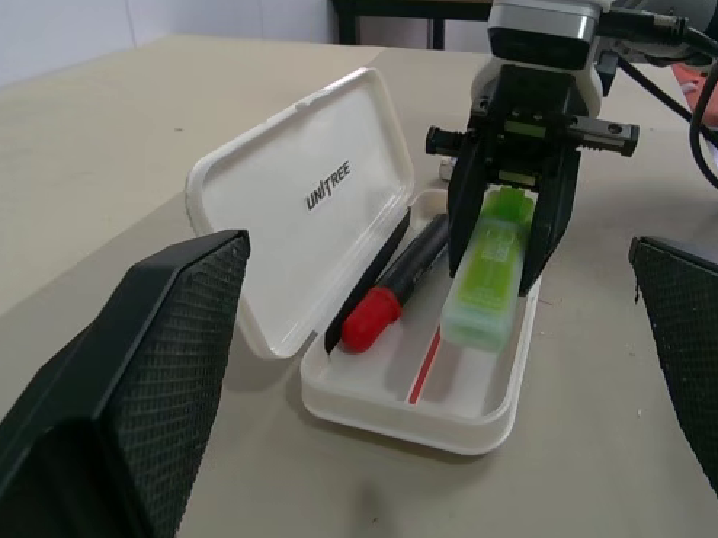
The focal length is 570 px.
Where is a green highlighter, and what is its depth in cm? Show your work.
Position in the image: (489, 271)
Endpoints: (461, 261), (521, 274)
Apparent span = sqrt((521 - 461)**2 + (274 - 261)**2) = 61 px
Actual span ~ 2.4 cm
Depth = focal length * actual span / apparent span = 570 * 2.4 / 61 = 22.4 cm
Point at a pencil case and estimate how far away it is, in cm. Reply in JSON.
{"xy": [491, 393], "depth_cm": 22.5}
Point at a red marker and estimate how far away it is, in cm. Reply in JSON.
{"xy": [387, 295], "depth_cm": 26.7}
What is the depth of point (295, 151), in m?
0.27
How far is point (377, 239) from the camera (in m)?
0.33
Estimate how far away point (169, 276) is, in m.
0.07
